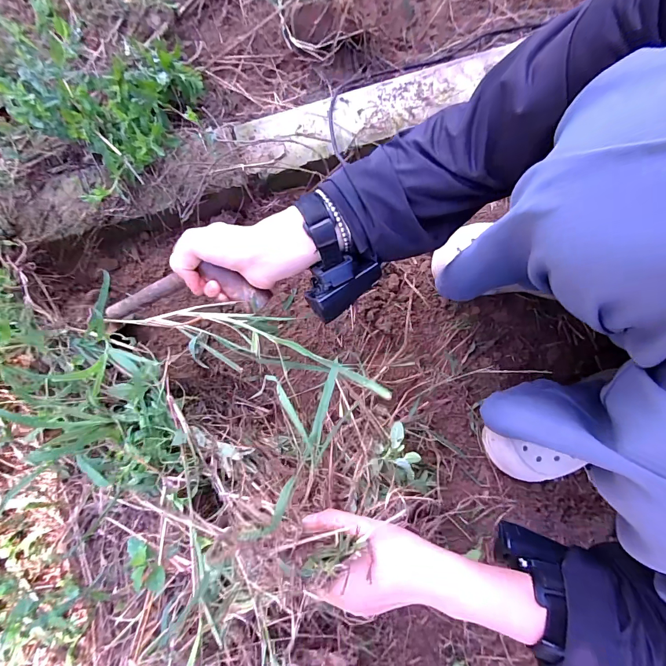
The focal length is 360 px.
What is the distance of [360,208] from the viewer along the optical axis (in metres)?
0.306

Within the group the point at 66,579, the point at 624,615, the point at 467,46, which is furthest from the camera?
the point at 467,46

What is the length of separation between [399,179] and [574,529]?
1.675 feet

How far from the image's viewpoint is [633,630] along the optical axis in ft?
0.790

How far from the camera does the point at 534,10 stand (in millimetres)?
586

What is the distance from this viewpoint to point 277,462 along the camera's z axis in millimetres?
393

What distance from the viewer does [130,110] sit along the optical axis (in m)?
0.428

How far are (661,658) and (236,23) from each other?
85.2cm

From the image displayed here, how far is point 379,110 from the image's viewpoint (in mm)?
495

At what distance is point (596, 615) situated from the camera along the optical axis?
0.814 ft

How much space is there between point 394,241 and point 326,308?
0.087m

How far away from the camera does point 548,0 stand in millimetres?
589

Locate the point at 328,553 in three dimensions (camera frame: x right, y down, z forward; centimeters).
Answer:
(-0.4, 15.8, 26.1)

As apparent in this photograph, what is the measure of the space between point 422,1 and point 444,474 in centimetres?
73.1

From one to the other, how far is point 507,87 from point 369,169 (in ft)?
0.356

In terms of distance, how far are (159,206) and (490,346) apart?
0.484 metres

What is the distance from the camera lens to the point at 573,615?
9.89 inches

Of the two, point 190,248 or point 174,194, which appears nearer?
point 190,248

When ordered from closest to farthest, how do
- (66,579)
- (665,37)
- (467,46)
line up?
(665,37) < (66,579) < (467,46)

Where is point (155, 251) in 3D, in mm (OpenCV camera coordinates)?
(-248, -115, 509)

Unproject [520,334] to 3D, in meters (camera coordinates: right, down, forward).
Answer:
(0.268, 0.002, 0.520)

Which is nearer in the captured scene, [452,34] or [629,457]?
[629,457]
